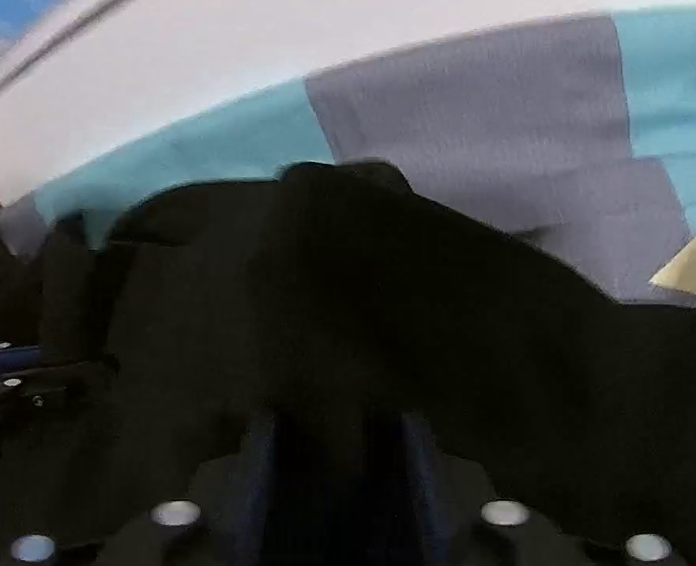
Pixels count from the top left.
Query: How far does the camera sit from the point at (633, 138), in metres?
Result: About 0.22 m
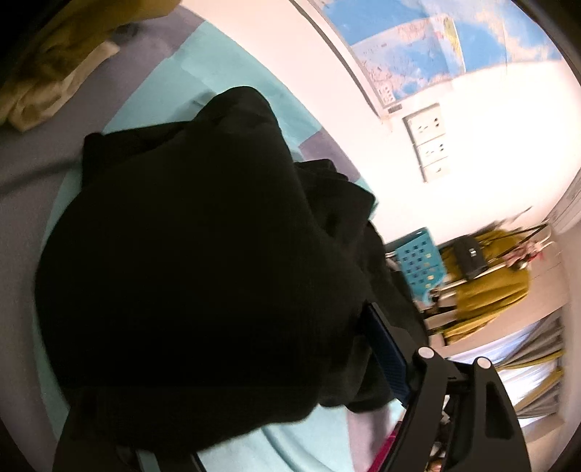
Query: How far does the camera sit from the point at (399, 265), in metres?
Result: About 0.86 m
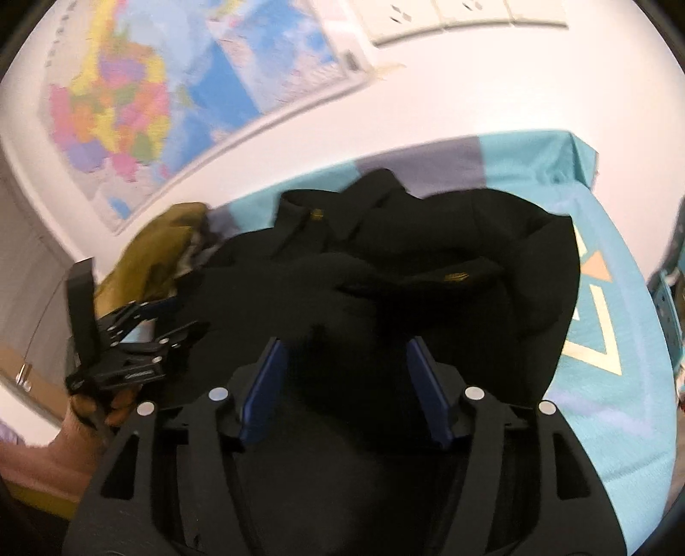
Query: How far does the camera sit from the point at (412, 154), in metres?
Result: About 0.32 m
